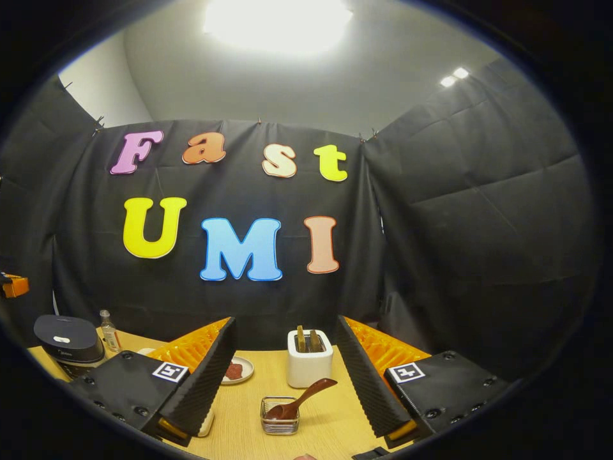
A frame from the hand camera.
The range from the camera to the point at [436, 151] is 76.9 cm.
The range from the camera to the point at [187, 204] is 87.1 cm.
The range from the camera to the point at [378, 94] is 153.9 cm.
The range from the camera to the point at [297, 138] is 123.5 cm.
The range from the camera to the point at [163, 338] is 64.7 cm.
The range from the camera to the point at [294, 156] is 117.0 cm.
